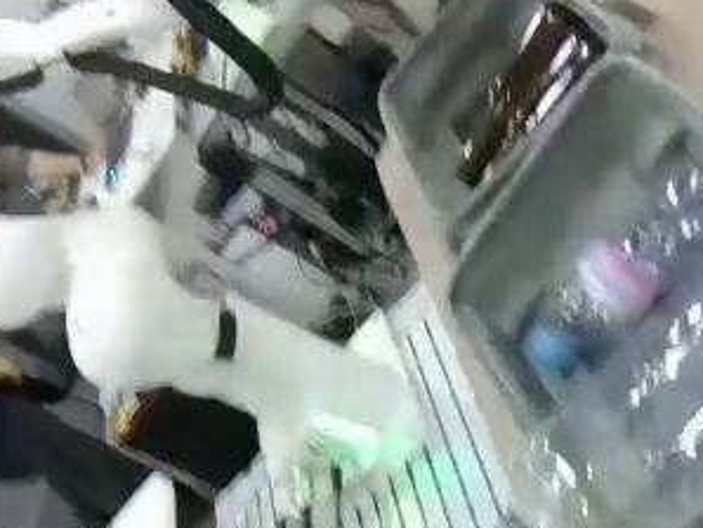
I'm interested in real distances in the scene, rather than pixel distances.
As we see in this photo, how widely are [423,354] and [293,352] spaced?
159mm

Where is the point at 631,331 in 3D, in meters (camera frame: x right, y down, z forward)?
(0.193, 0.044, 0.570)

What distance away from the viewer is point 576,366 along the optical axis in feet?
1.94

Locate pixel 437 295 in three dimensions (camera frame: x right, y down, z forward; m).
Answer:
(0.080, 0.029, 0.794)

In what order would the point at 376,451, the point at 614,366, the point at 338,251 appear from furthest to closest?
the point at 338,251 > the point at 376,451 > the point at 614,366

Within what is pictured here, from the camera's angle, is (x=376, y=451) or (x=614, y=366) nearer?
(x=614, y=366)

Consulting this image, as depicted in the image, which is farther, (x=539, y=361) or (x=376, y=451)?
(x=376, y=451)

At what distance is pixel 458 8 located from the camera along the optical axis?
869 millimetres

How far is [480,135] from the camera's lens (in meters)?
0.78

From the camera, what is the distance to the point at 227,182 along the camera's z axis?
2.50 m

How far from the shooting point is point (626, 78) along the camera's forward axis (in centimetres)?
54.6

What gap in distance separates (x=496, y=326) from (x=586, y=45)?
263 millimetres

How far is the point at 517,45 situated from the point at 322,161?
1.62 metres

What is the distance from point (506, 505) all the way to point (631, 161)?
36.1cm

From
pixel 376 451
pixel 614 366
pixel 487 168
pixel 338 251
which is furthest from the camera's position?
pixel 338 251

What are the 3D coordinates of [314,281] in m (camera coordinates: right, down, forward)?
(-0.109, 0.052, 2.557)

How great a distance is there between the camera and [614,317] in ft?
1.85

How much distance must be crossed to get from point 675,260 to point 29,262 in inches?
24.56

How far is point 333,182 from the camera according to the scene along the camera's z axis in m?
2.48

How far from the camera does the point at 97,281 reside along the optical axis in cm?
84.9

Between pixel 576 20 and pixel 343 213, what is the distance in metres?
1.77

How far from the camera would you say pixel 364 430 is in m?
0.96

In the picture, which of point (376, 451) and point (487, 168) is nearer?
point (487, 168)
